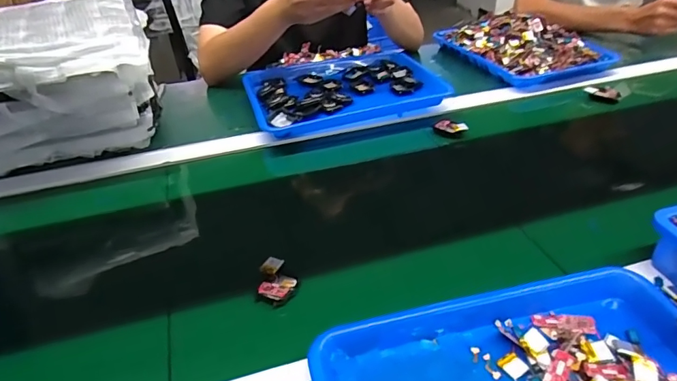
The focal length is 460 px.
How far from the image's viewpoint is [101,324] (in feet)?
3.41

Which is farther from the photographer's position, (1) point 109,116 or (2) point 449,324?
(1) point 109,116

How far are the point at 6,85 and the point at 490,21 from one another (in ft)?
2.88

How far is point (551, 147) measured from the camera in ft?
4.37

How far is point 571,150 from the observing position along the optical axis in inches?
53.00

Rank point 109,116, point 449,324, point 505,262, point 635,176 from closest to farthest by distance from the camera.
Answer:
point 449,324 < point 505,262 < point 109,116 < point 635,176

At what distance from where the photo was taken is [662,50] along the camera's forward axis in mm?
1097

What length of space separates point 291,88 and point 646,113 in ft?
3.25

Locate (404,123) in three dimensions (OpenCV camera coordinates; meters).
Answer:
(0.113, -0.116, 0.796)

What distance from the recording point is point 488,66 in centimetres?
89.5

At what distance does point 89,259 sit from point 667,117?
1387 mm

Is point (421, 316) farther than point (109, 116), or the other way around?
point (109, 116)

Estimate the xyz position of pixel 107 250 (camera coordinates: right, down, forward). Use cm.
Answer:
(-37.8, 9.8, 75.7)

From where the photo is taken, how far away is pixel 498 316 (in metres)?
0.44

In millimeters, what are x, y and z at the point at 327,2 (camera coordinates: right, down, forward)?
(-18, -302, 741)

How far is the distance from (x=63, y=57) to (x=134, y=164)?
0.17 metres

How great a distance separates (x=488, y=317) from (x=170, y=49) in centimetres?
163.8

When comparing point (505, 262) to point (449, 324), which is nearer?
point (449, 324)

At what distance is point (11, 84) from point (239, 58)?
0.35m

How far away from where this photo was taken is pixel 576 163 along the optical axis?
1.35 m

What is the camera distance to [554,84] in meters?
0.85

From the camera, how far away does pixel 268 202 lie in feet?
3.89

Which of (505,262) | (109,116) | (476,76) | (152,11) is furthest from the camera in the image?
(152,11)
